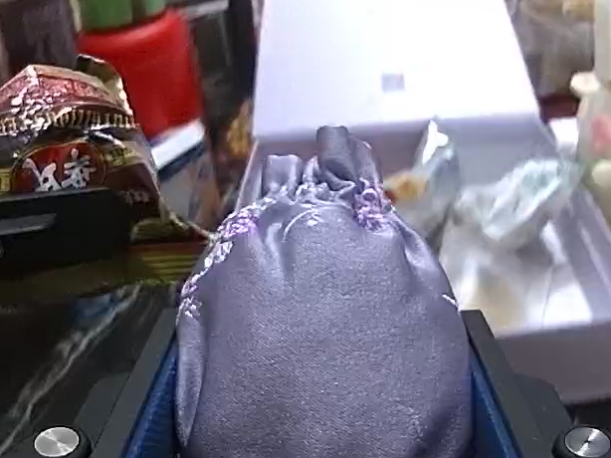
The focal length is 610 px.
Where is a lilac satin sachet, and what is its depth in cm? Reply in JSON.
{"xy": [321, 385], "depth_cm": 9.1}
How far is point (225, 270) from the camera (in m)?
0.105
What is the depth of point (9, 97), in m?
0.146
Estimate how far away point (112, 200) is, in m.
0.145
